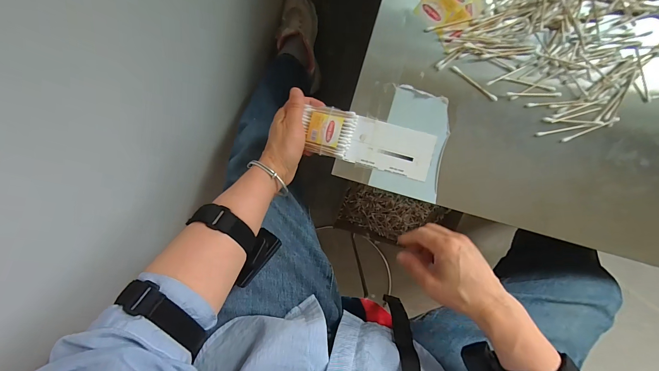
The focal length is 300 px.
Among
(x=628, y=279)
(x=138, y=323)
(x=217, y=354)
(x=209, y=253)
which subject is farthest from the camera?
(x=628, y=279)

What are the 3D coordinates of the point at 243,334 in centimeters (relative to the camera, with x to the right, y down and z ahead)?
(-10.0, 17.3, 35.0)

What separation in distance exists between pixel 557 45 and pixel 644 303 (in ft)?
3.19

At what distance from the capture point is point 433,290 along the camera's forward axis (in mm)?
331

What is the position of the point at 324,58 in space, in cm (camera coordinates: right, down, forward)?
(-1.5, -36.5, 86.0)

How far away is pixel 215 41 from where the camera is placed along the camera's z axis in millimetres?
816

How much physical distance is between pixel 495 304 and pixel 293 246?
25.3 centimetres

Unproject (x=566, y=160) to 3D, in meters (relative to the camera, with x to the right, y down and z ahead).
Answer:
(0.312, -0.033, 0.395)

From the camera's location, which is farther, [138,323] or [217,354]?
[217,354]

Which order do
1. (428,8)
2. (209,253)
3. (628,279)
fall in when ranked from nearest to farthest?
(209,253) < (428,8) < (628,279)

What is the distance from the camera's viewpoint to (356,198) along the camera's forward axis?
2.828 ft

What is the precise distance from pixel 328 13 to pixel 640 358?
1.37 m

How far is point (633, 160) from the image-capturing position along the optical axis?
1.289 ft

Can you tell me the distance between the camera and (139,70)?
25.17 inches

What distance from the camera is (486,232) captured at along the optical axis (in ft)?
2.87

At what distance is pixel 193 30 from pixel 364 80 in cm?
60.5

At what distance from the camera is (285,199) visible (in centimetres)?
46.1

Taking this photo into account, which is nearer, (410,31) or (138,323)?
(138,323)

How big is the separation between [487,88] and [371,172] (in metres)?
0.18

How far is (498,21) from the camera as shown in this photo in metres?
0.38

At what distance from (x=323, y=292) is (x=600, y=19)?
1.642ft

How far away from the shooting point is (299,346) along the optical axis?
1.054ft

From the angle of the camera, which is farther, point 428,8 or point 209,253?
point 428,8
